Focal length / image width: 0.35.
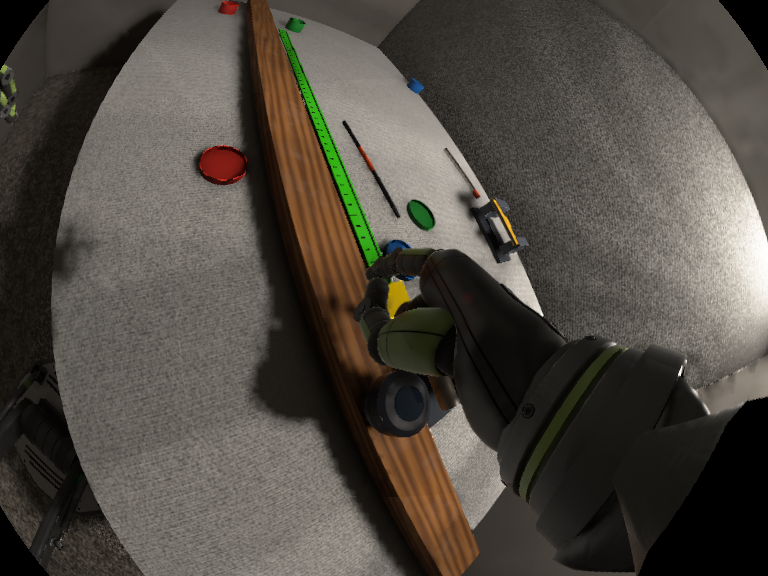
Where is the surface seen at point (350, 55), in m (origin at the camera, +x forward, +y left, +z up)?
(1.129, 0.196, 1.359)

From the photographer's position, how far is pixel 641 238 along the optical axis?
3.016ft

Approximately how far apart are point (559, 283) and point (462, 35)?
197.6 centimetres

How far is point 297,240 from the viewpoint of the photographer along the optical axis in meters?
0.427

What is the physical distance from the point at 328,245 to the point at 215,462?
15.81 inches

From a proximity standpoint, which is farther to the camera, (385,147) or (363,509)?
(385,147)

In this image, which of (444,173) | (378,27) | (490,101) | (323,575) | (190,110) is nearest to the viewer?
(323,575)

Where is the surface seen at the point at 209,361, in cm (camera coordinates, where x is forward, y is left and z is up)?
(32.2, 25.6, -10.8)

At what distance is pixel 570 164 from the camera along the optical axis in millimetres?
1139

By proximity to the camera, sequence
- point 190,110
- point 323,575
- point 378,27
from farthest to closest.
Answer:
point 378,27 > point 190,110 > point 323,575

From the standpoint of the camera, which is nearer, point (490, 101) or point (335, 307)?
point (335, 307)

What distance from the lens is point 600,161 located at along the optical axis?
1002 mm

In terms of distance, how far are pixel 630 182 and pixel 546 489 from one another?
165.4 cm

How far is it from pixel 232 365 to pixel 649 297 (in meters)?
1.754

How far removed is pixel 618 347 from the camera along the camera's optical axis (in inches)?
2.14

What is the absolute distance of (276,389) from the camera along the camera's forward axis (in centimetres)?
36.9

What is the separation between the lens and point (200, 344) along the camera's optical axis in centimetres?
32.2

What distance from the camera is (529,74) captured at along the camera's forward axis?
3.699ft

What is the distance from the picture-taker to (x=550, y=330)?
75mm

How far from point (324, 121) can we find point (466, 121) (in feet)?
4.352

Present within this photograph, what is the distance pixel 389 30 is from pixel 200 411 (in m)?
3.121

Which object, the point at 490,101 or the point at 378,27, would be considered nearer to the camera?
the point at 490,101

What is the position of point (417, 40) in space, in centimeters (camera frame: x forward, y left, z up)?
(161.6, -29.6, 218.6)
